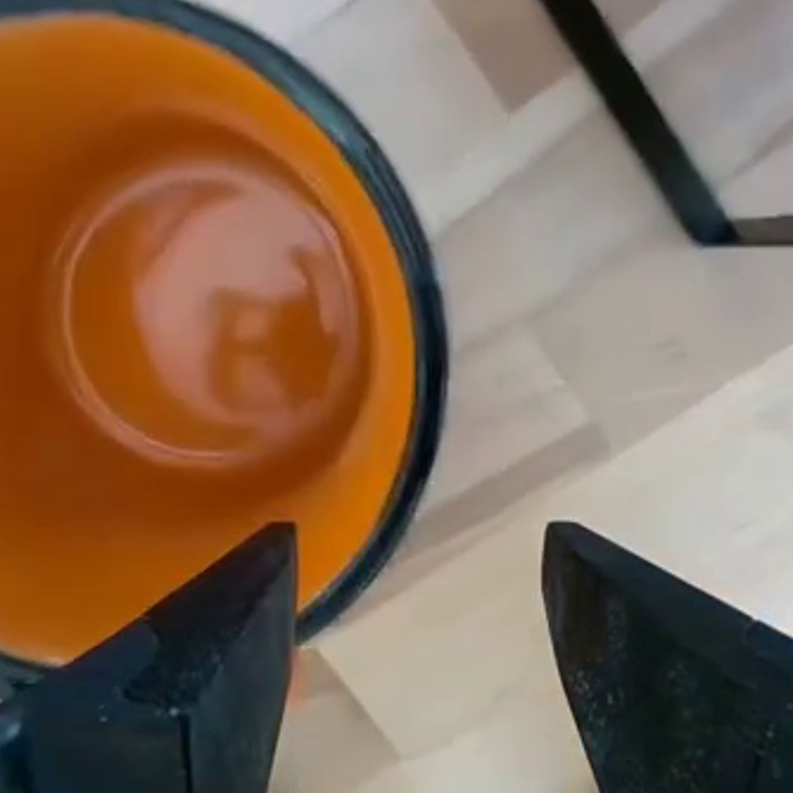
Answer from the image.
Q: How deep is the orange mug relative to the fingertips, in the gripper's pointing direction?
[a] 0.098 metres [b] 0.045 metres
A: [a]
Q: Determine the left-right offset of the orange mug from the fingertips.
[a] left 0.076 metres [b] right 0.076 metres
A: [a]
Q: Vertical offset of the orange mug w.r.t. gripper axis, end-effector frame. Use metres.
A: up 0.003 metres
